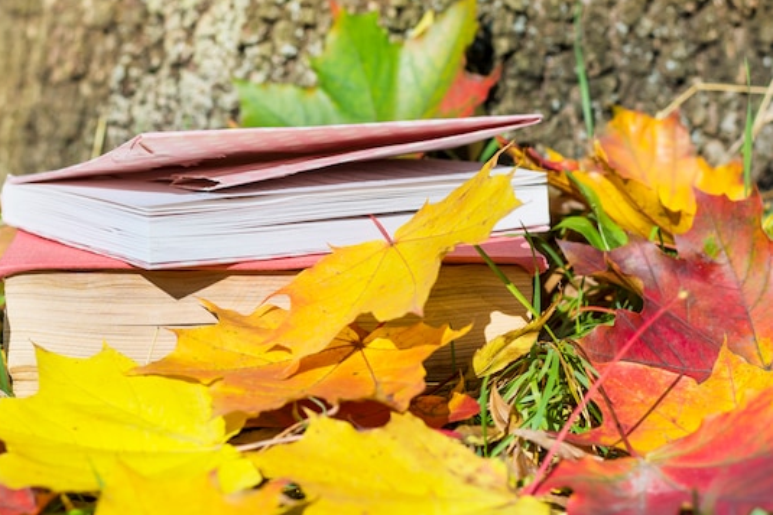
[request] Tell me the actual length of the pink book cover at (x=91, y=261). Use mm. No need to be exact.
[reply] 201 millimeters
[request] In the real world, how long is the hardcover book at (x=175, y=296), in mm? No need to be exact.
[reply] 191 millimeters
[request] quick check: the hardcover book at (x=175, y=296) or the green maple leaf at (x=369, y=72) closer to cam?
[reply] the hardcover book
